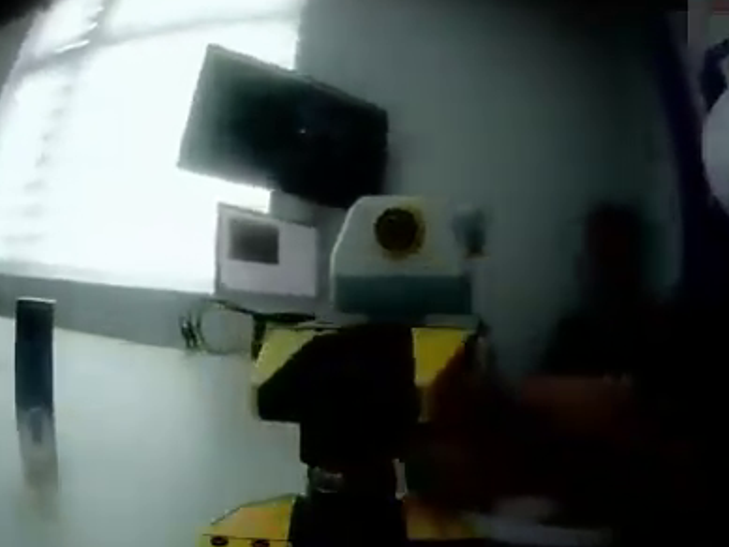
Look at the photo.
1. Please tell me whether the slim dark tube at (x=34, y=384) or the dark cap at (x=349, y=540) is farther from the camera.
The slim dark tube is further away.
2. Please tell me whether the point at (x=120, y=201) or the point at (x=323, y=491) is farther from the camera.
The point at (x=120, y=201) is further away.
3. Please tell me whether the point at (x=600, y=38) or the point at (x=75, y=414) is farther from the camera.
The point at (x=600, y=38) is further away.
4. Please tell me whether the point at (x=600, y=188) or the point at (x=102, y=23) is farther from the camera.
The point at (x=102, y=23) is further away.
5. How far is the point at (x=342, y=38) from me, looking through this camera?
Its depth is about 1.35 m.
